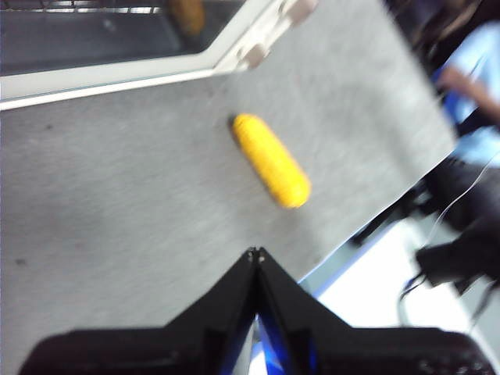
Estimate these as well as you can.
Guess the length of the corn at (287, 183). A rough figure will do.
135 millimeters.
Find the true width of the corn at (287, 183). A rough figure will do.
47 millimeters.
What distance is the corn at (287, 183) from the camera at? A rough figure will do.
430 millimeters.
